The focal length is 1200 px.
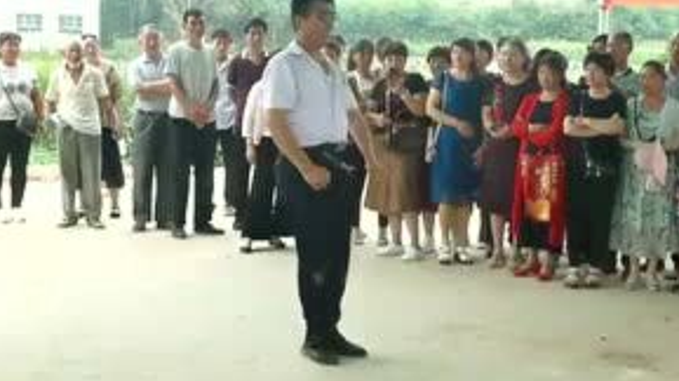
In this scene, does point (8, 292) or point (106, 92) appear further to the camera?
point (106, 92)

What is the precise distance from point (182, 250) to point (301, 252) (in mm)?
2694

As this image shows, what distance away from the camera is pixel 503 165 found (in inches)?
250

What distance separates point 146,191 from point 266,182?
1.59 meters

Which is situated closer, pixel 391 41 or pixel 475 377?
pixel 475 377

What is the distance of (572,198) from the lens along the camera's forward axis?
19.6ft

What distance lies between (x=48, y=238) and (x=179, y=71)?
1.31m

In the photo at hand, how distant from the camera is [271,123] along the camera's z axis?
14.1ft

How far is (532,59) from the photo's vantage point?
6.39m

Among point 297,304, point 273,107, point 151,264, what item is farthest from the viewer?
point 151,264

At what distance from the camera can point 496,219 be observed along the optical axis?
21.4ft

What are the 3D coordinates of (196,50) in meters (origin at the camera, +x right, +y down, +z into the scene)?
(-0.88, -0.86, 7.38)

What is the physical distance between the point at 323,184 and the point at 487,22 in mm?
5802

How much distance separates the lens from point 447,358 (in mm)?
4553

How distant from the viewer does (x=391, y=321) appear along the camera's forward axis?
522cm

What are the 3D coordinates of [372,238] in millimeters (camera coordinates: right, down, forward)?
(209, 304, 7563)

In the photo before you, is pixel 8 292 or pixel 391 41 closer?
pixel 8 292

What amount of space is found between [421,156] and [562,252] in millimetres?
996

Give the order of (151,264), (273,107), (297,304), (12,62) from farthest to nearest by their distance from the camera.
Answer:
(12,62)
(151,264)
(297,304)
(273,107)

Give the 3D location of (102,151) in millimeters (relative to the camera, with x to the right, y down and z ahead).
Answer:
(-1592, -262, 8146)

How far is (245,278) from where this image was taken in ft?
20.3

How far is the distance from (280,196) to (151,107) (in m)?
3.29

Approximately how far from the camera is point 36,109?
8157 mm
